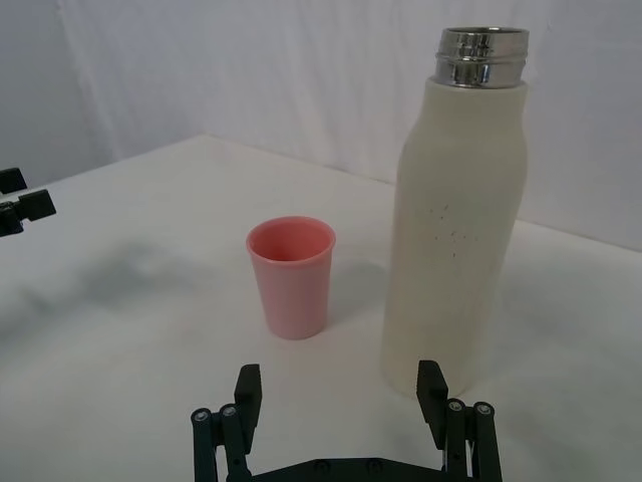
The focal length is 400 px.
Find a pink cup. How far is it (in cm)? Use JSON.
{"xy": [292, 276], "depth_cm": 28.1}
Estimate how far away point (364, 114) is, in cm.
55.3
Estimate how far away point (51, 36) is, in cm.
89.2
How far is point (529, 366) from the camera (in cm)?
29.8
